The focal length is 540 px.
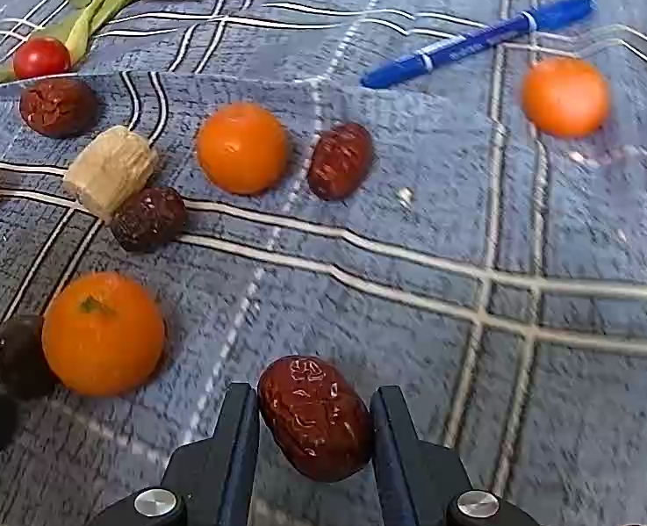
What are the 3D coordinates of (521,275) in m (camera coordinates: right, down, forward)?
(0.059, 0.004, 0.153)

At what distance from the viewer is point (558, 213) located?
15.8 centimetres

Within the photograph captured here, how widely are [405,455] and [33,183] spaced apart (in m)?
0.198

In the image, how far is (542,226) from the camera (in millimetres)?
157

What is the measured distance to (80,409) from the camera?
0.487 ft

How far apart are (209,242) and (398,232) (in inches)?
2.49

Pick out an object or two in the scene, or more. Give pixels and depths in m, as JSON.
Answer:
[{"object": "wrinkled red date", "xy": [317, 431], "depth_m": 0.110}, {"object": "blue pen", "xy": [479, 40], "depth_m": 0.218}]

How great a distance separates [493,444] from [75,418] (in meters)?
0.120

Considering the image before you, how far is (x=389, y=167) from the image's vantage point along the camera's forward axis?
18.7 centimetres

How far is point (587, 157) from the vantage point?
172mm

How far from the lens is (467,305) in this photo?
15.3 cm

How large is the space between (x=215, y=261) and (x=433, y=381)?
3.14 inches

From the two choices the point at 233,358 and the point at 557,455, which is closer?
the point at 557,455

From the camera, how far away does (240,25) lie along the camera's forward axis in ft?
0.841

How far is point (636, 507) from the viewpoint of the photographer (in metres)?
0.109

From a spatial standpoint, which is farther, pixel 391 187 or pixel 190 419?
pixel 391 187

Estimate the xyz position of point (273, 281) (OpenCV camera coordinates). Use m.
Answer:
(-0.016, 0.006, 0.167)

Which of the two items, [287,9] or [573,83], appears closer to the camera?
[573,83]
